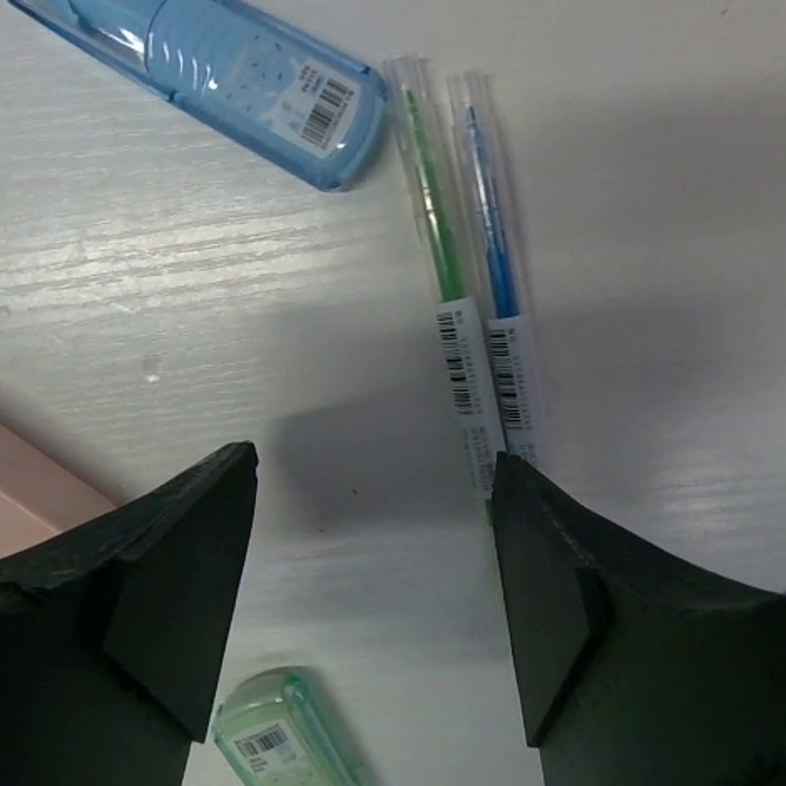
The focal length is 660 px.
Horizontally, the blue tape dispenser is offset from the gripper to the left.
